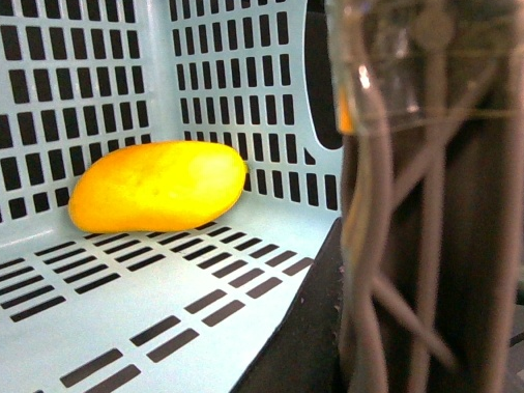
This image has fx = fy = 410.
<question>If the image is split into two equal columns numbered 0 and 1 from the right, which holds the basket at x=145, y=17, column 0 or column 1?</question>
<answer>Column 1.</answer>
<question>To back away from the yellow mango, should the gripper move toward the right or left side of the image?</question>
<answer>Right.</answer>
